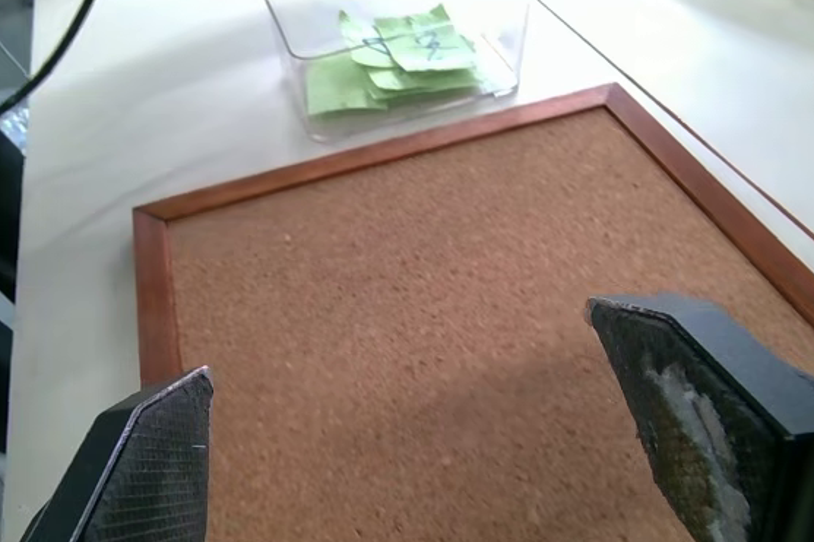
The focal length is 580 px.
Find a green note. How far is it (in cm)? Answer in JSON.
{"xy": [335, 82], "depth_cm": 37.8}
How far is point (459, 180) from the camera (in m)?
0.312
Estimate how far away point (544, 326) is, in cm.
24.9
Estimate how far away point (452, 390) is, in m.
0.234
